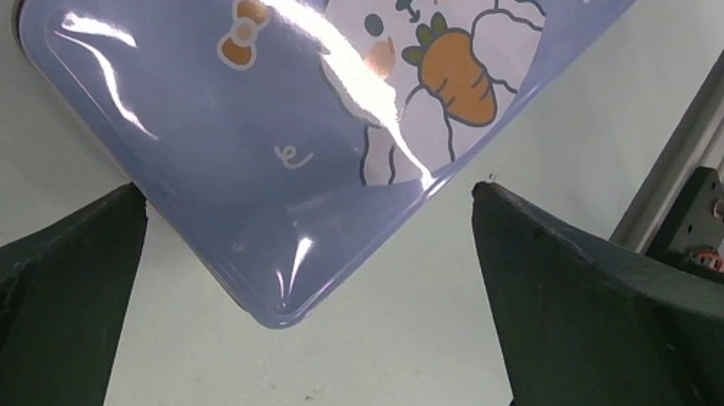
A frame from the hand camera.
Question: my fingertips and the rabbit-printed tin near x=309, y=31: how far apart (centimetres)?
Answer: roughly 4.3 cm

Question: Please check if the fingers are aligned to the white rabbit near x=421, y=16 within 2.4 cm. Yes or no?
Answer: no

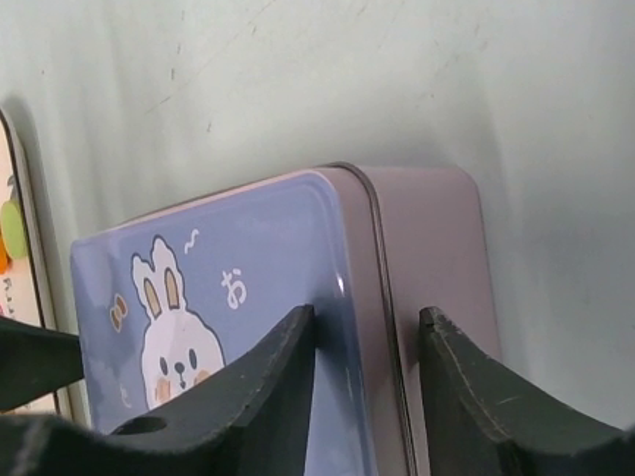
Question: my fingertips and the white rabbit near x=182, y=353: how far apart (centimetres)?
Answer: roughly 8.5 cm

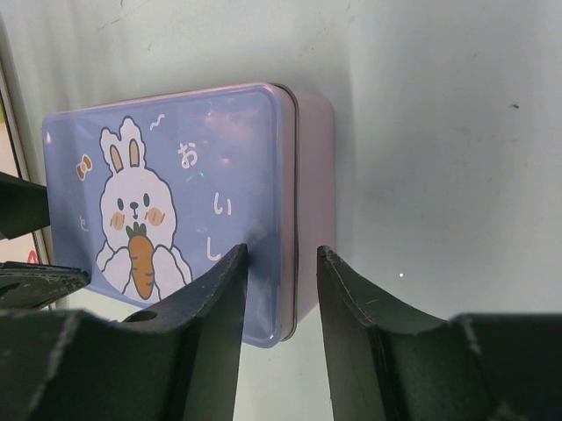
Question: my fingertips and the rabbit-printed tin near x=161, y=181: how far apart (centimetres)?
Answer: roughly 7.3 cm

